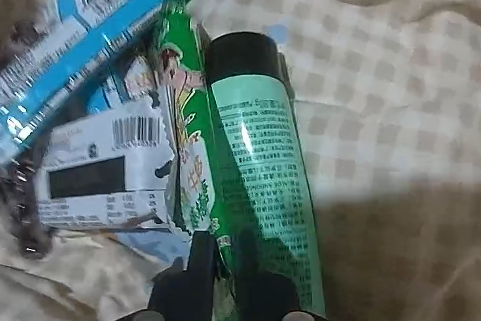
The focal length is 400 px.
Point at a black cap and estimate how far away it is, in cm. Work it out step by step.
Position in the image: (233, 54)
Opposite edges: (205, 59), (279, 55)
Apparent span = sqrt((279 - 205)^2 + (59 - 55)^2) = 74 px
Physical span: about 2.6 cm
Depth = focal length * physical span / apparent span = 400 * 2.6 / 74 = 14.1 cm
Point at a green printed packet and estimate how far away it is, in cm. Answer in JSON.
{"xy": [179, 51], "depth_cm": 14.1}
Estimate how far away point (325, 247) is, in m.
0.13
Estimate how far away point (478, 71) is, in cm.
13.7
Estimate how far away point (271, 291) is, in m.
0.09
